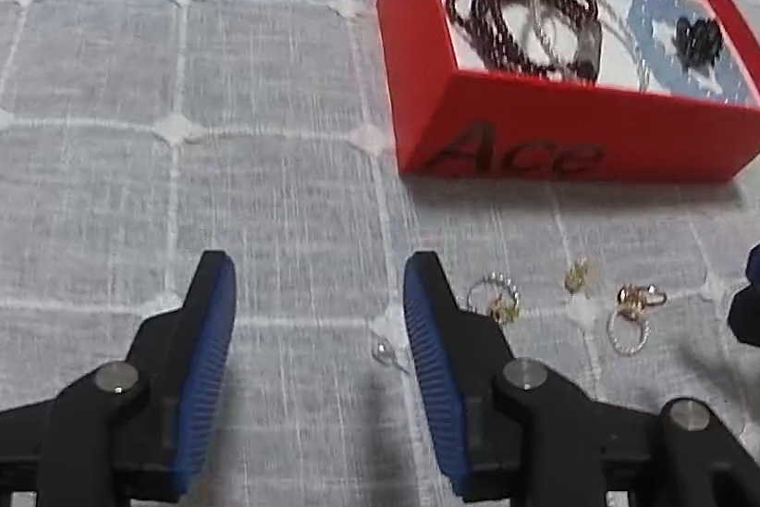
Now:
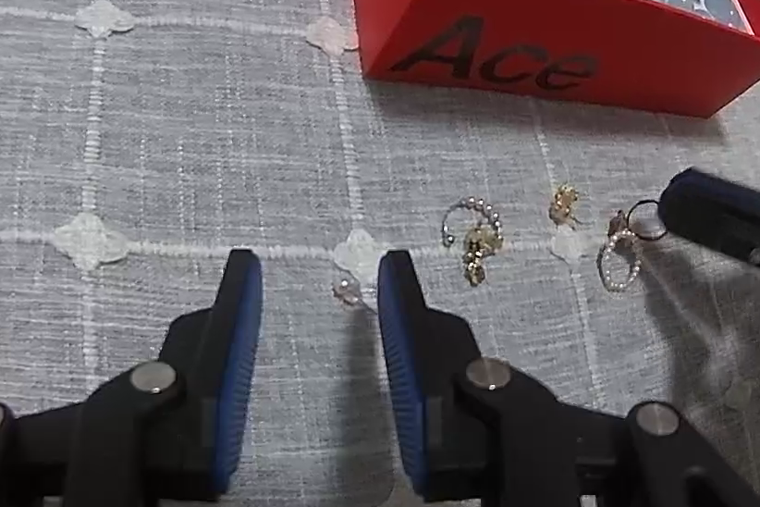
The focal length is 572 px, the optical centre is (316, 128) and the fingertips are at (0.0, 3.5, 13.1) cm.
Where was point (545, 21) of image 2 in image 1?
[551, 122]
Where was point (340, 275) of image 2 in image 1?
[378, 341]
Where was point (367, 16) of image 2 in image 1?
[401, 120]
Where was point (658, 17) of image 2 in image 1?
[659, 106]
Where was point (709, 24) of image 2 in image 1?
[711, 104]
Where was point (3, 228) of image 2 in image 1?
[98, 303]
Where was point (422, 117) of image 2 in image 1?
[450, 206]
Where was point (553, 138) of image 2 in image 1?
[569, 216]
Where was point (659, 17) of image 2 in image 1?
[660, 106]
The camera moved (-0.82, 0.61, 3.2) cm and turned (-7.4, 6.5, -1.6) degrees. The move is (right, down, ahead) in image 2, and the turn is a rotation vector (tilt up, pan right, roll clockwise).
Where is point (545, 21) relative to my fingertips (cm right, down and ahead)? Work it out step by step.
Same point in image 1: (551, 122)
Lens distortion: noticeable, but triangulation still works here
Without the rotation = (551, 122) rotated by (7.4, -6.5, 1.6) degrees = (481, 55)
Parallax in x = 481 - 545 = -64 px
Pixels from centre = 481 - 316 = 165 px
Depth = (focal length * move right - pixels from centre * move ahead) / parallax = (572 * (-0.82) - 165 * 3.2) / (-64) = (-469.04 - 528) / (-64) = -997.04 / (-64) = 15.6 cm
Right of the camera: about 6.7 cm
Down from the camera: about -3.1 cm
Offset = (right, down, depth) - fingertips = (6.7, -3.1, 15.6) - (0.0, 3.5, 13.1) = (6.7, -6.6, 2.5) cm
Between the fingers? no
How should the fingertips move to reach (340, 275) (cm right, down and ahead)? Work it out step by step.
Same point in image 1: (378, 341)
Lens distortion: too large to triangulate
Estimated depth: about 14.5 cm
Right of the camera = (x - centre x) * depth / focal length = (340 - 316) * 14.5 / 572 = 0.6 cm
Down from the camera = (y - centre y) * depth / focal length = (275 - 128) * 14.5 / 572 = 3.7 cm
Offset = (right, down, depth) - fingertips = (0.6, 3.7, 14.5) - (0.0, 3.5, 13.1) = (0.6, 0.2, 1.4) cm
Between the fingers? maybe
